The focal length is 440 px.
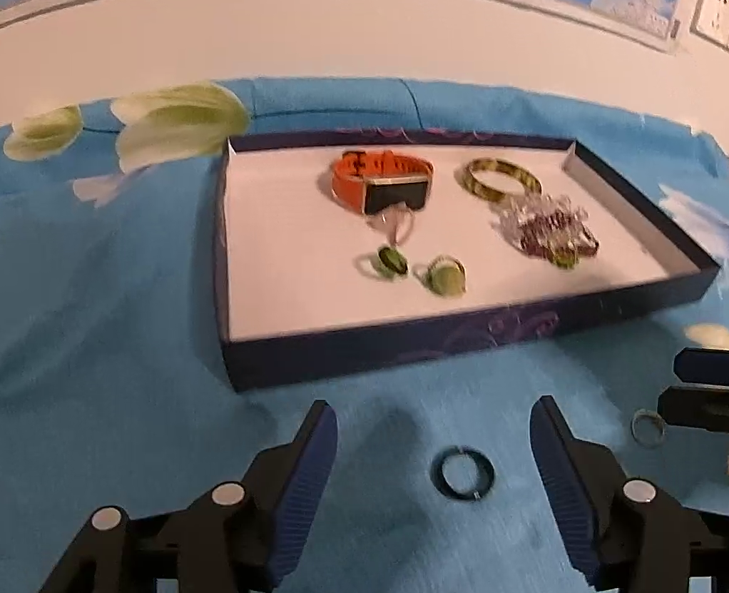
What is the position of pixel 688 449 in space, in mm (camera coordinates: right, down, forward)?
(150, 74, 156)

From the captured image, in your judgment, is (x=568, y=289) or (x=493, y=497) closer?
(x=493, y=497)

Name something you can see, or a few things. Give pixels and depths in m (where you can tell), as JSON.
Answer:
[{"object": "blue cloth", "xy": [70, 405], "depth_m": 0.152}, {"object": "dark ring", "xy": [464, 473]}, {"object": "tray", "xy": [429, 335], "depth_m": 0.176}]

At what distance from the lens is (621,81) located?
1.353 ft

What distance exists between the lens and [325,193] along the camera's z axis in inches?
11.18

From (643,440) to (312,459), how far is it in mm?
153

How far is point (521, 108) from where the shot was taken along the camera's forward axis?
0.40 metres

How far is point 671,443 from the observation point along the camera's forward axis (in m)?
0.16

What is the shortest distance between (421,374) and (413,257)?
80 millimetres

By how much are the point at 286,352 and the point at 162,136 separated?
274 mm

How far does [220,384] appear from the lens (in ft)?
0.57

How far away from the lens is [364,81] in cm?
36.0

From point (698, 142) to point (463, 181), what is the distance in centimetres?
45.7

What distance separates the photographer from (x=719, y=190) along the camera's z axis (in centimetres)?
40.9

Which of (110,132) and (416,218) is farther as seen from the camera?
(110,132)

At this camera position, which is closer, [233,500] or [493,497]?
[233,500]

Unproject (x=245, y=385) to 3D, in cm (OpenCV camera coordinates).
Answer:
(-4.8, 3.5, 16.8)

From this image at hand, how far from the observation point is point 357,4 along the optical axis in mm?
318
